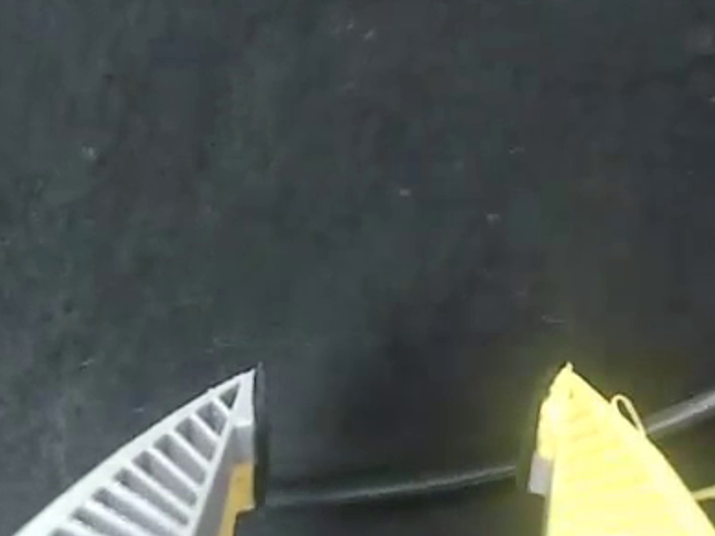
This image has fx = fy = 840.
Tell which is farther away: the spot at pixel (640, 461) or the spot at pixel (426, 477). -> the spot at pixel (426, 477)
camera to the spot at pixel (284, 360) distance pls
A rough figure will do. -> 0.15 metres
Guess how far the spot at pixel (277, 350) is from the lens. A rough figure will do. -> 0.15 metres
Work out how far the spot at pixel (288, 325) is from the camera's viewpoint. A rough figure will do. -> 0.15 metres
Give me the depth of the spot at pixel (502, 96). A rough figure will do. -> 0.15 metres
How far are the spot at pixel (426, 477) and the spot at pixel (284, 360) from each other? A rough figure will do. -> 0.03 metres
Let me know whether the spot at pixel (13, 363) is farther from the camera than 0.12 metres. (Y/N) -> Y
